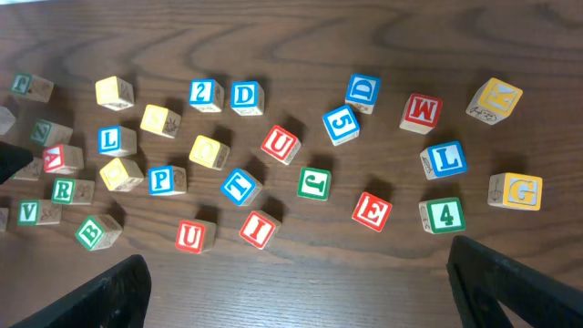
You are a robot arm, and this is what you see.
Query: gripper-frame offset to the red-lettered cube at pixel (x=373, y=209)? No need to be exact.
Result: The gripper should go 81mm right, 88mm down and 170mm forward.
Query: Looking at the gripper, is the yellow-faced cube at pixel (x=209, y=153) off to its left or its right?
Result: I'd say left.
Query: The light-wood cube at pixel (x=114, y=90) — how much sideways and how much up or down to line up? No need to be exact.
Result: You'd go 217mm left and 2mm up.
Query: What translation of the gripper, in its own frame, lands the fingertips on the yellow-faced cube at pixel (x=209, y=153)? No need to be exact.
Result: In the end effector's own frame, reaching the yellow-faced cube at pixel (x=209, y=153) takes a move of 88mm left, 55mm down and 228mm forward.
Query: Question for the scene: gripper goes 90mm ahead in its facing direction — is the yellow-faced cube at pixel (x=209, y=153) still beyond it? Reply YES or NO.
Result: YES
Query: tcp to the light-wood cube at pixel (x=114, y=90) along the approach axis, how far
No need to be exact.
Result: 292mm along the approach axis.
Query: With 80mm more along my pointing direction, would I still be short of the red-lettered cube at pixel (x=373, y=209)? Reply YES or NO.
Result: YES
